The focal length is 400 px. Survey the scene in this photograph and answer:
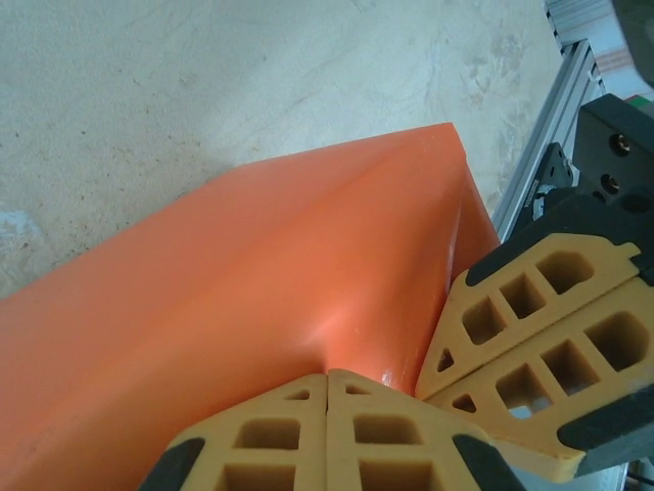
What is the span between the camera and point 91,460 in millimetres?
64

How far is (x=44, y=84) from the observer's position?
0.612 feet

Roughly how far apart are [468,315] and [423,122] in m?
0.283

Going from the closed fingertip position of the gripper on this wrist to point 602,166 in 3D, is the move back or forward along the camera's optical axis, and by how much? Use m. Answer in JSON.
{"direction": "forward", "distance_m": 0.021}

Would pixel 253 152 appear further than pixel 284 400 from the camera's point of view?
Yes

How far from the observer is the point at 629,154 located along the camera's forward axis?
10.3 centimetres

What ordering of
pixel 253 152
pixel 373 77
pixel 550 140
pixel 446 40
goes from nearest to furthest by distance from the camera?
pixel 253 152, pixel 373 77, pixel 446 40, pixel 550 140

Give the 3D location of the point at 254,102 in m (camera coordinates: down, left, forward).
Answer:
(-0.090, 0.044, 0.255)

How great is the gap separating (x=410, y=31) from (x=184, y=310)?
1.150ft

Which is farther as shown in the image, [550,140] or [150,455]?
[550,140]

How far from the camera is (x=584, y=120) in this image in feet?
0.379

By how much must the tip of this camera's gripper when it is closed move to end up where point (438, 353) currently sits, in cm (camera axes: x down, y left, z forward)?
(-0.4, -3.1, 1.5)

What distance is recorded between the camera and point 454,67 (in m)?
0.386

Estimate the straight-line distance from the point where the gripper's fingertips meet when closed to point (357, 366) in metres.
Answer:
0.009

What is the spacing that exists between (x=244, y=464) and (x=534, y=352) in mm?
72

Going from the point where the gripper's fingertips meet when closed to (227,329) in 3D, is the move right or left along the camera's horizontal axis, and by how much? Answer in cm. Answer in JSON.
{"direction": "left", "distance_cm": 1.9}

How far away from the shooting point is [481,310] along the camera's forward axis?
0.358 ft

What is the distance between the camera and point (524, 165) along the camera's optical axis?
1.562 feet

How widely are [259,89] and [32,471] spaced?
0.776 feet

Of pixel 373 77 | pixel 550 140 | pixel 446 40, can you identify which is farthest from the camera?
pixel 550 140

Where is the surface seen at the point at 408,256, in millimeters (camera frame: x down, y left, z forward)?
(4, -23, 106)

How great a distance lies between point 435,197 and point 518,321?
0.039 m

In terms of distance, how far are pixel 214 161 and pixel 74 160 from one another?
73 millimetres

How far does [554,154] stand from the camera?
499mm

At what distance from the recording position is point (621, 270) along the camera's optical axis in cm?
8.9

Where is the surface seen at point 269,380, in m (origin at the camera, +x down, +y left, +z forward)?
(0.028, 0.011, 0.081)

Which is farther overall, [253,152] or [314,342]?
[253,152]
